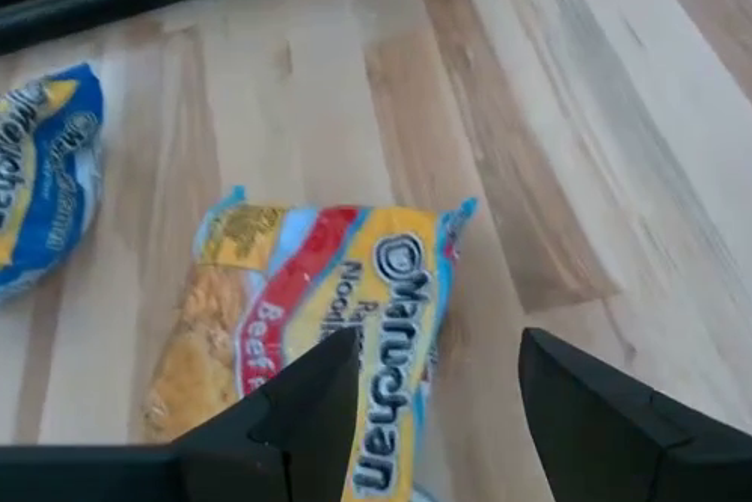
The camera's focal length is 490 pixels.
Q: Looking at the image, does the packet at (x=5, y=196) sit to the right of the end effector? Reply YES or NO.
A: NO
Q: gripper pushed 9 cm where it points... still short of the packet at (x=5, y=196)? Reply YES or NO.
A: YES
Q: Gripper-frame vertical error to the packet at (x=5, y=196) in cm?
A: up by 0.8
